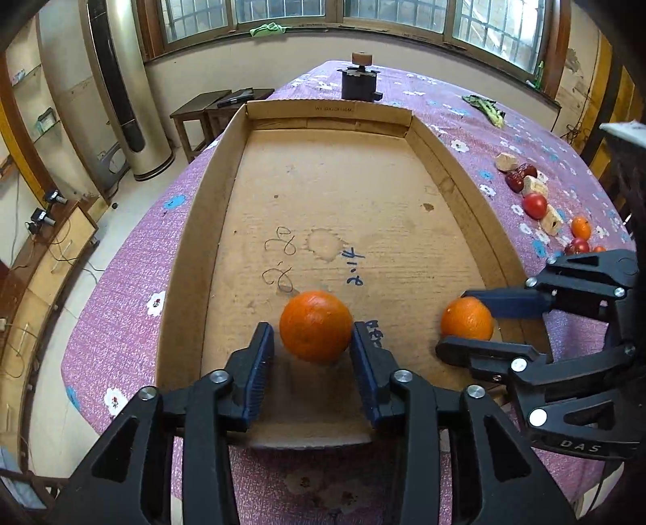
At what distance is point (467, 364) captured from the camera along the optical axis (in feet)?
0.318

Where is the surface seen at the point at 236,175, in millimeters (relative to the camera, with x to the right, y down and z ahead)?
(-67, -81, 208)

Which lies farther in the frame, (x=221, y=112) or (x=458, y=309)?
(x=221, y=112)

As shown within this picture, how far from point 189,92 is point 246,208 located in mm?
1814

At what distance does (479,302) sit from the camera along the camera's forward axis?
111 mm

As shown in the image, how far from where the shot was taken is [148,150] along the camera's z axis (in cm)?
138.0

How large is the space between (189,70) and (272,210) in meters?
1.786

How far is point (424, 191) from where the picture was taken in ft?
0.681

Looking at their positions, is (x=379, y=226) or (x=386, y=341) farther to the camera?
(x=379, y=226)

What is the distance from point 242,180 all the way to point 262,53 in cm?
143.7

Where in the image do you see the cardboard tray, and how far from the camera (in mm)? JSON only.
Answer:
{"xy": [456, 178], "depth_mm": 189}

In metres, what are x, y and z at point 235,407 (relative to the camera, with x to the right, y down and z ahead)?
(-0.024, 0.046, 0.068)

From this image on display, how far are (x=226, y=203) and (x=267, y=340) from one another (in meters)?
0.121

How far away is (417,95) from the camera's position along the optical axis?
0.396 metres

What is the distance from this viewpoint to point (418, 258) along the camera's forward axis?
0.161 metres

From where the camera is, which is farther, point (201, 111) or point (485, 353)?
point (201, 111)

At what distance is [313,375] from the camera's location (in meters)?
0.118

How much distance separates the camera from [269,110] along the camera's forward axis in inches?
9.51
